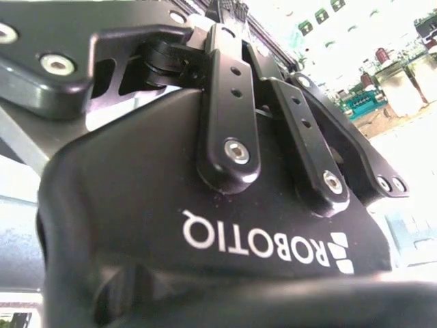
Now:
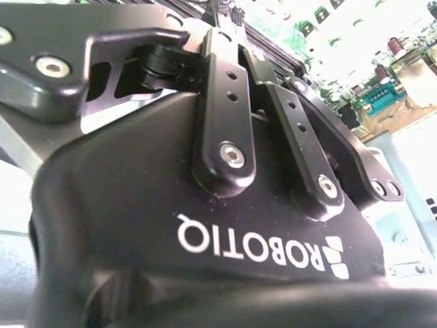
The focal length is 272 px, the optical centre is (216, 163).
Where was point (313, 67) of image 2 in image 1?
[306, 66]
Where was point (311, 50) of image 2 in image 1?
[307, 50]
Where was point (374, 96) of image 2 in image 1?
[356, 102]
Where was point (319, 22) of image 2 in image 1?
[319, 22]
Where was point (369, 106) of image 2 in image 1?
[351, 111]
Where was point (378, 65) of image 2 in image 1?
[364, 72]
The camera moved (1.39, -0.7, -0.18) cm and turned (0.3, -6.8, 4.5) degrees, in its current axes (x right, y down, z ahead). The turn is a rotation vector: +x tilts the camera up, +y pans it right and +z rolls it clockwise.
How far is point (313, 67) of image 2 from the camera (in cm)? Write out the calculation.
Match in image 1: (306, 66)
Lens distortion: small
Without the rotation = (306, 66) rotated by (-0.3, 6.8, -4.5) degrees = (335, 55)
Disparity in x = 335 - 313 = 22 px
Pixels from centre = 335 - 216 = 119 px
Depth = (focal length · move right - pixels from centre · move ahead) / disparity = (272 · 1.39 - 119 · (-0.18)) / 22 = (378.08 - (-21.42)) / 22 = 399.5 / 22 = 18.2 cm
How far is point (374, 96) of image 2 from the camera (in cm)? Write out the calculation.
Match in image 1: (356, 102)
Lens distortion: small
Without the rotation = (356, 102) rotated by (-0.3, 6.8, -4.5) degrees = (394, 86)
Disparity in x = 394 - 374 = 20 px
Pixels from centre = 394 - 216 = 178 px
Depth = (focal length · move right - pixels from centre · move ahead) / disparity = (272 · 1.39 - 178 · (-0.18)) / 20 = (378.08 - (-32.04)) / 20 = 410.12 / 20 = 20.5 cm
